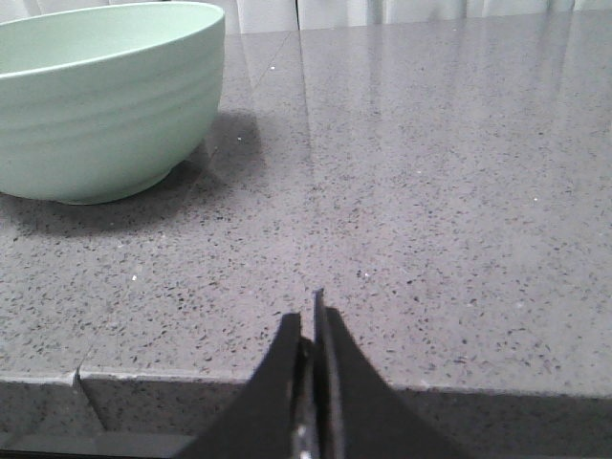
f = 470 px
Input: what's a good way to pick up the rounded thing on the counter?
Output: open the gripper, put one finger inside the bowl's rim and one outside, then squeeze gently and lift it level.
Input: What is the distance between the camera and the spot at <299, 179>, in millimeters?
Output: 308
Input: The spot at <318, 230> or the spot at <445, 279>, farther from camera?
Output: spot at <318, 230>
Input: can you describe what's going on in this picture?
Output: a speckled grey countertop fills most of the view, with a pale green bowl sitting at the upper left, partly cut off by the edge of the photo. the dark gripper pokes in from the bottom near the front edge of the counter. the rest of the counter looks mostly clear.
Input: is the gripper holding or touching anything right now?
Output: no, it looks empty
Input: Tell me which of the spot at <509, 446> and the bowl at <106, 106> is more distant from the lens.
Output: bowl at <106, 106>
